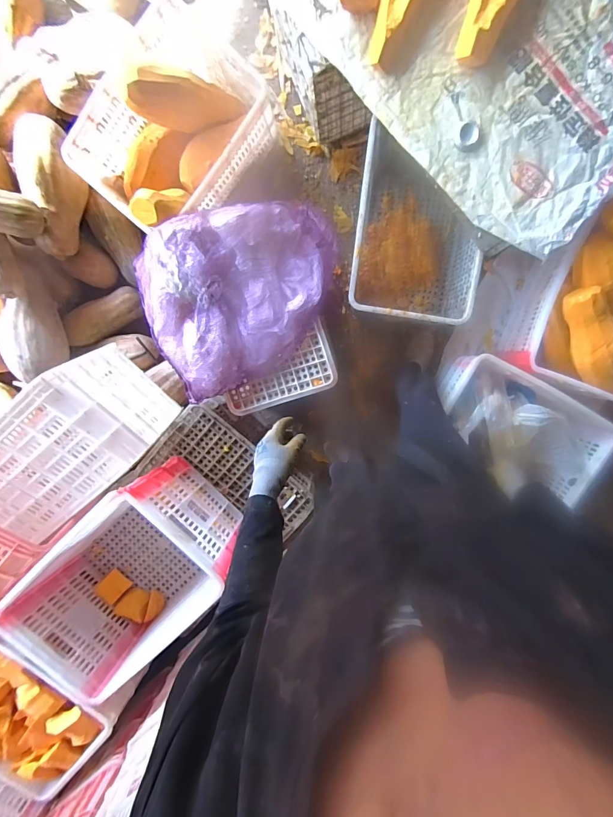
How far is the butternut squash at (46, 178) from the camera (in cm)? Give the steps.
Edge pixels: (28, 113), (73, 255)
Actual span ≈ 44.4 cm
Span in pixels = sqrt((73 - 28)^2 + (255 - 113)^2) = 149 px
Focal length ≈ 350 px
Distance = focal length * actual span / span in pixels = 350 * 44.4 / 149 = 104.3 cm
